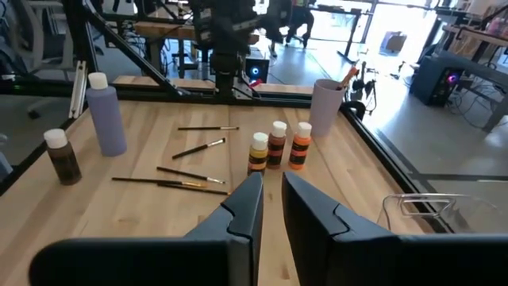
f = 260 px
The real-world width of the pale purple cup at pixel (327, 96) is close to 6.5 centimeters.
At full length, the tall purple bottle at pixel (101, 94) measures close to 16.7 centimeters.
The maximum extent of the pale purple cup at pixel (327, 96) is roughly 14.1 centimeters.
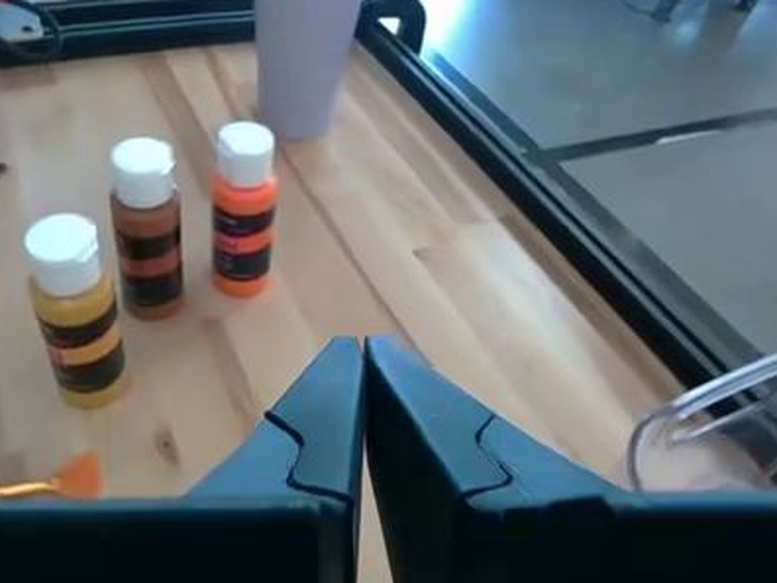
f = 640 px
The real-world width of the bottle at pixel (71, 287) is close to 3.1 centimeters.
